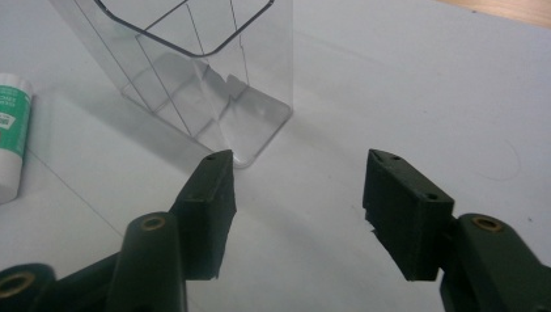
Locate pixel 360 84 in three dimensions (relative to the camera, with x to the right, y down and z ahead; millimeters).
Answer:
(62, -52, 207)

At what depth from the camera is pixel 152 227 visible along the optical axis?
0.208ft

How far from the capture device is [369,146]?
0.179 m

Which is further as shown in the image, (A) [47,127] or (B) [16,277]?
(A) [47,127]

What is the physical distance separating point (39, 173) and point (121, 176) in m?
0.057

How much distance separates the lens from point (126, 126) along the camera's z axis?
0.202 m

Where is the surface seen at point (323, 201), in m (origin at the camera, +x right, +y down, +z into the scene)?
(0.028, 0.026, 0.162)

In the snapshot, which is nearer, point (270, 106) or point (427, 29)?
point (270, 106)

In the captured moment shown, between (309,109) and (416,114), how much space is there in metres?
0.071

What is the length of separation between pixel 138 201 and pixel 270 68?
4.34 inches

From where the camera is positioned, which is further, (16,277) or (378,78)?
(378,78)

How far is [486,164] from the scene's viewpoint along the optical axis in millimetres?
167

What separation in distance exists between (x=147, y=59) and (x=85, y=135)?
102 mm

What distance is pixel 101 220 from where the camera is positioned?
0.165 metres

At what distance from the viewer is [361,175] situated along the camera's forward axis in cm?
16.9

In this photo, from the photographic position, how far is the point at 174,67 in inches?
4.91

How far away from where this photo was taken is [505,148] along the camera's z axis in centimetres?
17.2

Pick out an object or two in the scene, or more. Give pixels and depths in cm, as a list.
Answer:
- box (194, 71): 11.8 cm
